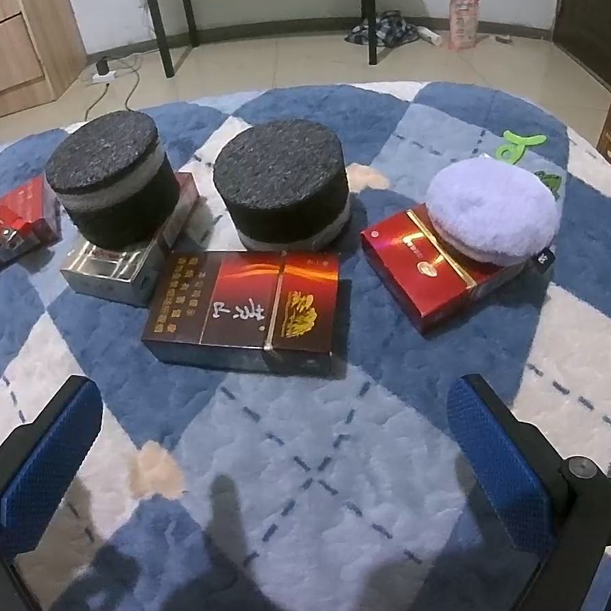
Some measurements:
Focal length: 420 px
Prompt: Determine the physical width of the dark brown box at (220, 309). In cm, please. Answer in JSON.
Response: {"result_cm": 7.0}

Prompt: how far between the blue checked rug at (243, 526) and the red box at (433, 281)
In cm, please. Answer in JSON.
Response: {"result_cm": 16.4}

